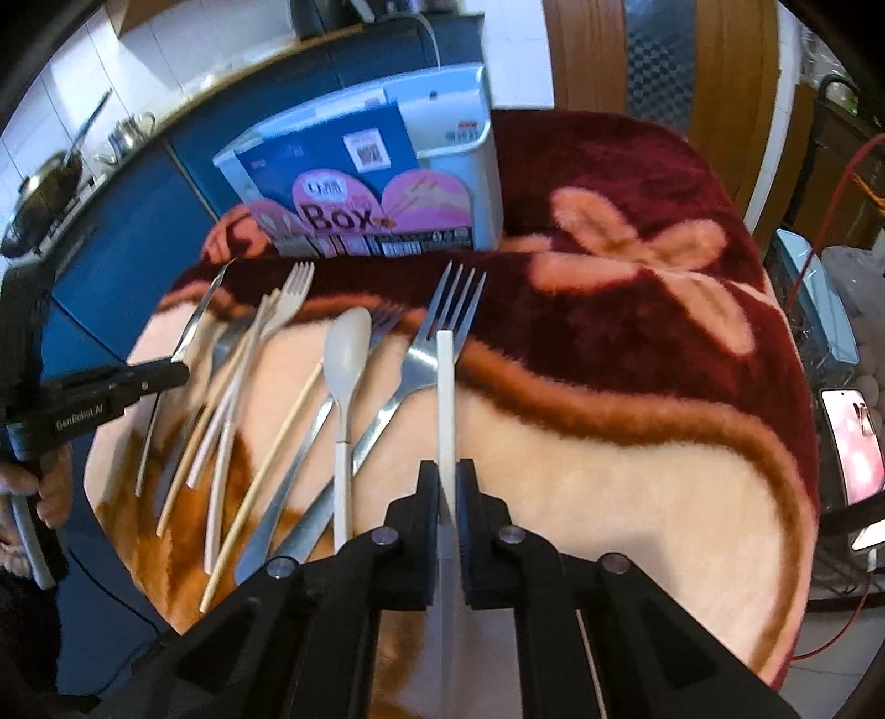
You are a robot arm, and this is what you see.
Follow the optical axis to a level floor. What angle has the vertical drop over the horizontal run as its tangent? 56 deg
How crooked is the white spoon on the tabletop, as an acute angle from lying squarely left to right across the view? 89 deg
